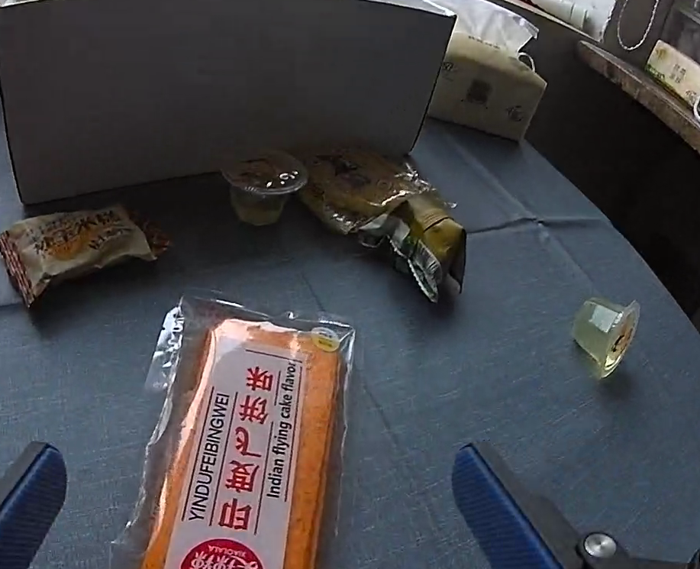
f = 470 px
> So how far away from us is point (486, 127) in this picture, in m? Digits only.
0.445
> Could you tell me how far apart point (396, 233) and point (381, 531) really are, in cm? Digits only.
15.2
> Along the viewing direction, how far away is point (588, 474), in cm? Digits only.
20.0
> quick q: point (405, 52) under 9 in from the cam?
No
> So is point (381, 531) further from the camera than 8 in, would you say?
No
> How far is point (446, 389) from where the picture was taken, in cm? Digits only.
21.2
